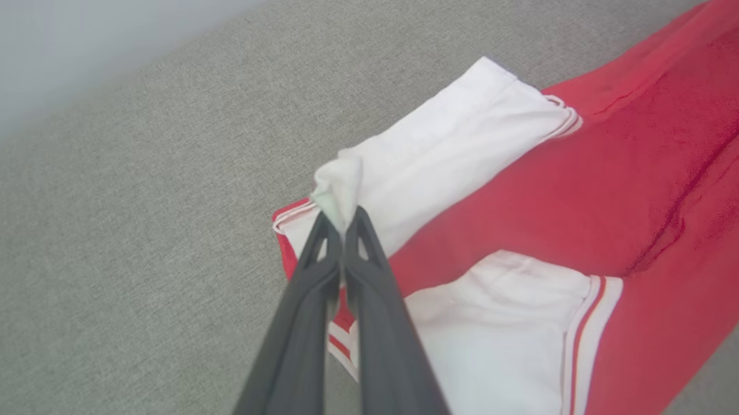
distance camera the spot at pixel (17, 93)
Options: 14 in | 7 in
14 in
What's the range from the camera to the spot at pixel (249, 51)?
Options: 22 in | 12 in | 43 in
12 in
How far away does the spot at pixel (319, 81) sit from the point where this was shot?
Options: 82 in | 21 in | 42 in | 11 in
11 in
Can you tell me which is farther away, the spot at pixel (574, 261) or the spot at pixel (626, 21)?
Options: the spot at pixel (626, 21) | the spot at pixel (574, 261)
the spot at pixel (626, 21)
Which is further into the scene, the spot at pixel (146, 18) or the spot at pixel (237, 244)?
Options: the spot at pixel (237, 244) | the spot at pixel (146, 18)
the spot at pixel (146, 18)
What's the spatial distance between the spot at pixel (146, 18) and the spot at pixel (17, 93)?
Options: 3 in | 7 in | 4 in
7 in
